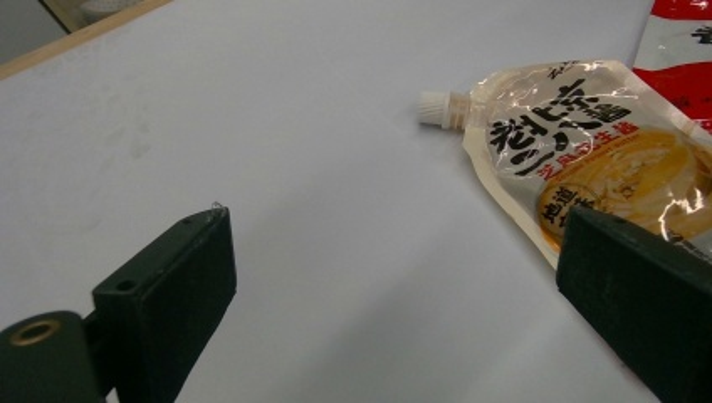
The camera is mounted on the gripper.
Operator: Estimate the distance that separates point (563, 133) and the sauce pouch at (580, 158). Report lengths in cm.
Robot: 2.1cm
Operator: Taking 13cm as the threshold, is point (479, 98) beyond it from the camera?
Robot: yes
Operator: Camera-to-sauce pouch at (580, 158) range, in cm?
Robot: 16.0cm
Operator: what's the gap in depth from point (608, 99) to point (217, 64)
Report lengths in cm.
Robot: 9.8cm
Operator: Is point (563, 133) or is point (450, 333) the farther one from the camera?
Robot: point (563, 133)
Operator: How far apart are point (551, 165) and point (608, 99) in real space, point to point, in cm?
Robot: 5.0cm
